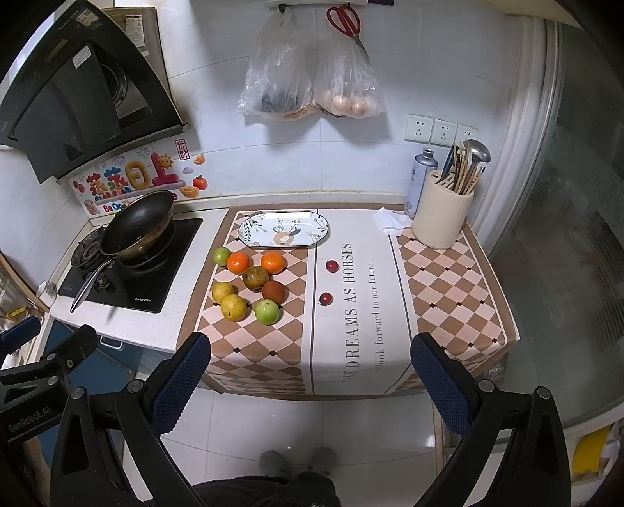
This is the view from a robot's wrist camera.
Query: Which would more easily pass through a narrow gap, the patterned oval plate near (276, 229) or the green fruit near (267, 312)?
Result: the green fruit
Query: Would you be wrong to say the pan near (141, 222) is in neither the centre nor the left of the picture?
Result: yes
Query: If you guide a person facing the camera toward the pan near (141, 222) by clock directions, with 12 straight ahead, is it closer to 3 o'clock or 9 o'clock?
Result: 3 o'clock
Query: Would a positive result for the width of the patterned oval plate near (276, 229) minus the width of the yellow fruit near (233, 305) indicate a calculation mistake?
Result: no
